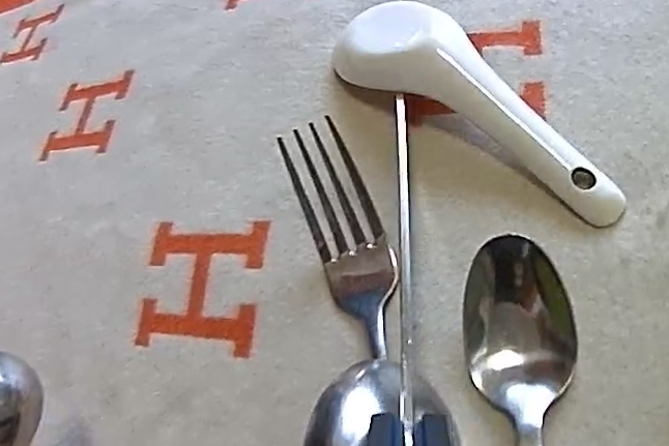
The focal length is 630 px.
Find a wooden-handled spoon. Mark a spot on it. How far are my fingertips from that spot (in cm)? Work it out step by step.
Where the fingertips would meet: at (409, 441), depth ≈ 12.9 cm
Wooden-handled spoon: at (522, 320), depth ≈ 15.4 cm
Ahead = object depth - fingertip depth = 15.4 - 12.9 = 2.5 cm
Right of the fingertips ≈ 2.8 cm
Down from the fingertips ≈ -2.3 cm
Straight-line distance = √(ahead² + right² + down²) = √(2.5² + 2.8² + (-2.3)²) = 4.4 cm
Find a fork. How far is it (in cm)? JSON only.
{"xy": [360, 263], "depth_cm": 18.2}
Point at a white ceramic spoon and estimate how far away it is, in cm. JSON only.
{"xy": [474, 93], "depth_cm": 18.0}
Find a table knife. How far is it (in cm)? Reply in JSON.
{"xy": [402, 228], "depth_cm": 18.3}
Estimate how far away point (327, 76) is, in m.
0.22
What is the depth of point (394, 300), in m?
0.18
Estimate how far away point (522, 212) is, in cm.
17.6
